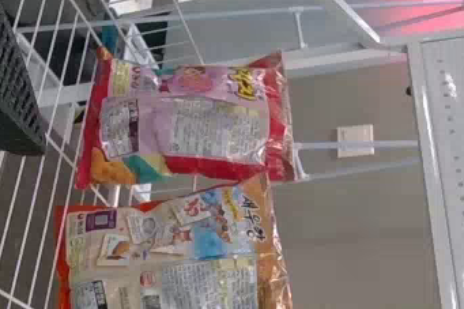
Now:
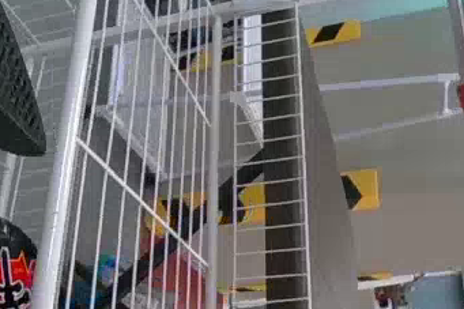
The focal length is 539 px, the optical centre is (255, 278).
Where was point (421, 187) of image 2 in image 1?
[393, 232]
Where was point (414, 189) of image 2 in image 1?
[386, 235]
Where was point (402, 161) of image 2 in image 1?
[374, 206]
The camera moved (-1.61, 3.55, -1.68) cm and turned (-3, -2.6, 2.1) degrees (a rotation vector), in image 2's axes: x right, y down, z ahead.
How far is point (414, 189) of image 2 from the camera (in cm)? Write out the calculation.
In image 1: (386, 235)
Lens distortion: small
With the camera's turn undone = (386, 235) rotated by (3, 2.6, -2.1) degrees = (411, 200)
Parallax in y = 200 − 189 = 11 px
Pixels from centre = 200 − 278 = -78 px
Depth = (focal length × move down − pixels from centre × move ahead) / parallax = (539 × 3.55 − (-78) × (-1.68)) / 11 = (1913.45 − 131.04) / 11 = 1782.41 / 11 = 162.0 cm
